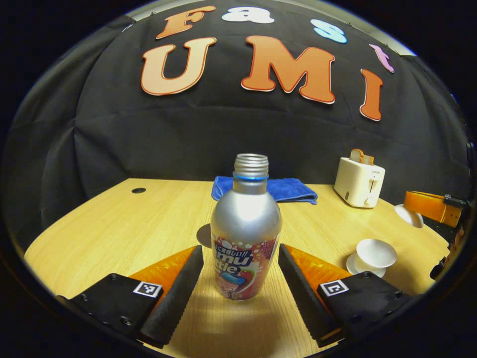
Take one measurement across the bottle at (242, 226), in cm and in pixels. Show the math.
Real size ≈ 5.4 cm
Endpoints: (210, 226), (281, 226)
Size in the image = 281 − 210 = 71 px
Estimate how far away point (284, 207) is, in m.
0.423
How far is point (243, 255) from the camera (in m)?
0.110
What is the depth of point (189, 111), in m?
0.453
